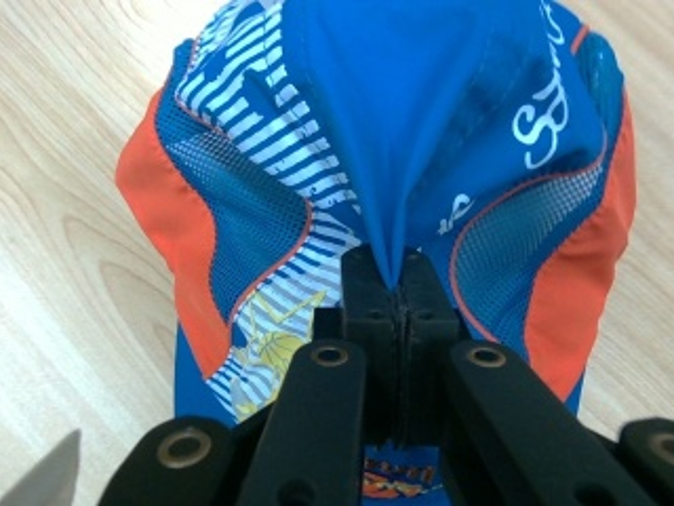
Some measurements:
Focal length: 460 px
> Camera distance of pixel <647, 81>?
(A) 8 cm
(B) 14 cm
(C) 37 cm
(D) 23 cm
(D)
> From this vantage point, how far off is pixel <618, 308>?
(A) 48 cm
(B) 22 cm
(B)
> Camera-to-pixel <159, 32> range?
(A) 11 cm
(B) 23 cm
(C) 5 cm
(B)
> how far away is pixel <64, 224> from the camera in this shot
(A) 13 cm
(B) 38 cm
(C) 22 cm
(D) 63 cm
(C)
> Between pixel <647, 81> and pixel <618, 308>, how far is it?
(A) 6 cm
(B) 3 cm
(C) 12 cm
(C)
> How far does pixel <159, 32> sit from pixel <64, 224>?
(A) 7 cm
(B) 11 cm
(B)
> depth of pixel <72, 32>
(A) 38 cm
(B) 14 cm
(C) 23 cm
(C)
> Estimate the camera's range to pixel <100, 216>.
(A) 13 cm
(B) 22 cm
(B)
